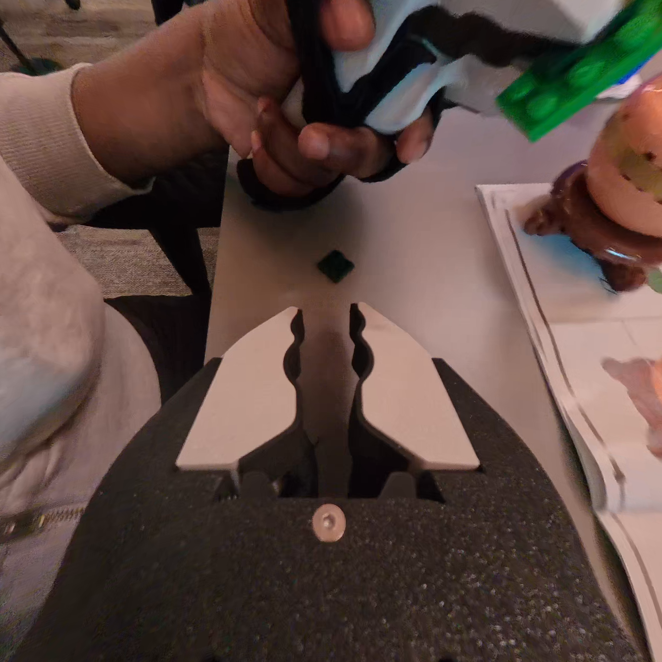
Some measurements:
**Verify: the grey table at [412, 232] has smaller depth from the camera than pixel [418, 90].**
No.

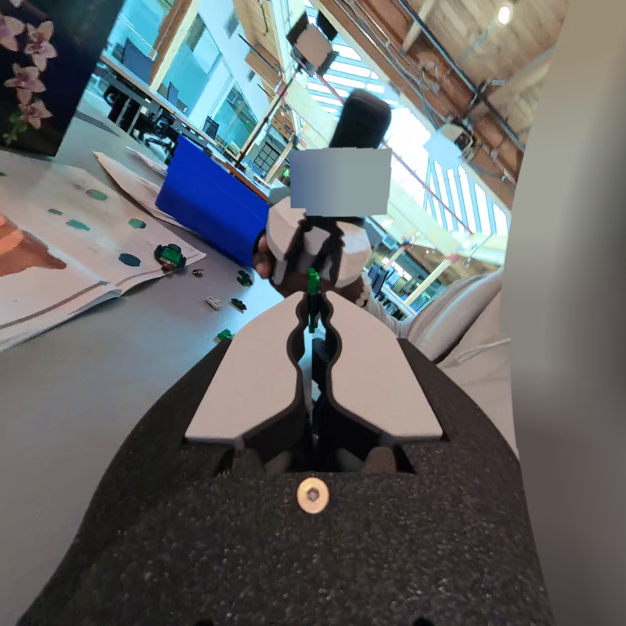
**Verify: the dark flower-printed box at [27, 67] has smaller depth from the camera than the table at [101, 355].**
No.

